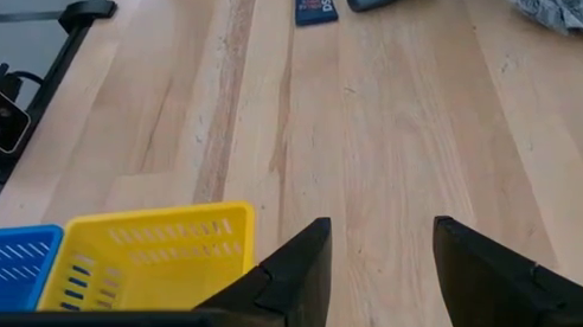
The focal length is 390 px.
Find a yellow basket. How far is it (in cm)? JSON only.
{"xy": [143, 260], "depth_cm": 25.4}
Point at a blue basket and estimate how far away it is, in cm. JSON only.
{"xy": [8, 254], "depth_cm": 23.1}
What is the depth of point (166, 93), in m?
0.362
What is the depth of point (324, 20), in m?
0.409
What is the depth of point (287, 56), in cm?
38.3
